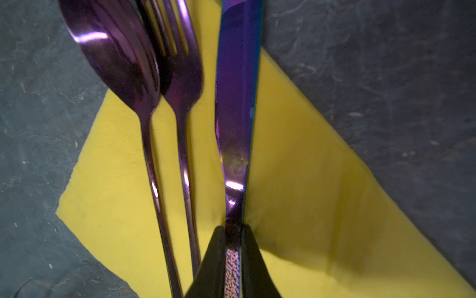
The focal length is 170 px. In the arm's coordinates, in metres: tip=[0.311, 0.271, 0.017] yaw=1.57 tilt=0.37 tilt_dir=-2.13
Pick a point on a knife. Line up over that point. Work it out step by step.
Knife: at (235, 103)
Spot straight below the gripper: (231, 238)
Offset right in the image ≈ 0.002 m
Offset up in the image ≈ 0.070 m
Image right, in the arm's axes = (cos(yaw), sin(yaw)) = (cos(1.57), sin(1.57)) = (0.001, 1.000)
Image up, in the arm's axes = (-sin(yaw), cos(yaw)) = (-1.000, 0.001)
Move = offset right × image right + offset up × image up = 0.002 × (0.001, 1.000) + 0.070 × (-1.000, 0.001) = (-0.070, 0.002) m
Target = tip + move = (0.311, 0.271) + (-0.070, 0.002) = (0.241, 0.273) m
Distance to move = √((-0.070)² + 0.002²) = 0.070 m
Lined up to begin with (within 0.02 m)? 0.070 ≥ 0.02, so no
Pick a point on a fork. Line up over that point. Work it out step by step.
Fork: at (180, 77)
Spot straight below the gripper: (231, 238)
Offset right in the image ≈ -0.025 m
Offset up in the image ≈ 0.081 m
Image right, in the arm's axes = (cos(yaw), sin(yaw)) = (cos(1.57), sin(1.57)) = (0.001, 1.000)
Image up, in the arm's axes = (-sin(yaw), cos(yaw)) = (-1.000, 0.001)
Move = offset right × image right + offset up × image up = -0.025 × (0.001, 1.000) + 0.081 × (-1.000, 0.001) = (-0.081, -0.025) m
Target = tip + move = (0.311, 0.271) + (-0.081, -0.025) = (0.230, 0.246) m
Distance to move = √((-0.081)² + (-0.025)²) = 0.085 m
Lined up to begin with (within 0.02 m)? 0.085 ≥ 0.02, so no
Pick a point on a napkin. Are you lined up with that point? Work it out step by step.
Napkin: at (296, 180)
Spot straight below the gripper: (231, 238)
Offset right in the image ≈ 0.031 m
Offset up in the image ≈ 0.038 m
Image right, in the arm's axes = (cos(yaw), sin(yaw)) = (cos(1.57), sin(1.57)) = (0.001, 1.000)
Image up, in the arm's axes = (-sin(yaw), cos(yaw)) = (-1.000, 0.001)
Move = offset right × image right + offset up × image up = 0.031 × (0.001, 1.000) + 0.038 × (-1.000, 0.001) = (-0.038, 0.031) m
Target = tip + move = (0.311, 0.271) + (-0.038, 0.031) = (0.273, 0.302) m
Distance to move = √((-0.038)² + 0.031²) = 0.049 m
Lined up (within 0.02 m)? 0.049 ≥ 0.02, so no
